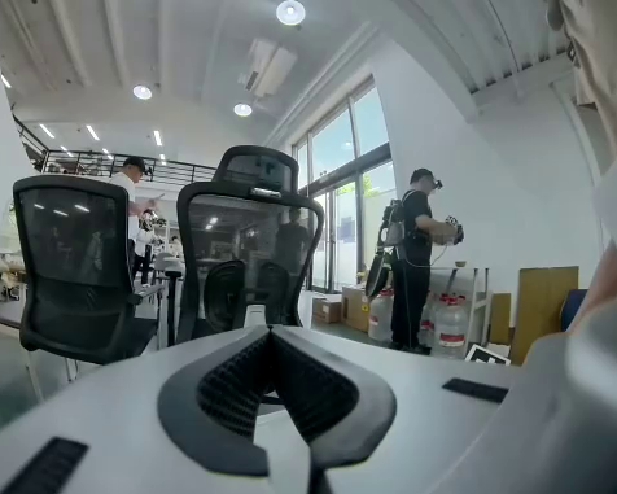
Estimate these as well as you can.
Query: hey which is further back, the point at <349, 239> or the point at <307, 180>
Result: The point at <307, 180>.
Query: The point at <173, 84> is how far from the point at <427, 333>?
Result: About 6.90 meters.
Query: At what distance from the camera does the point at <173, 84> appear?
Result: About 3.34 meters.
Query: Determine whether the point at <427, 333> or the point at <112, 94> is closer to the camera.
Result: The point at <427, 333>.
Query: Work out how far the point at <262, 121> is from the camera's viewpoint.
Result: About 5.22 meters.
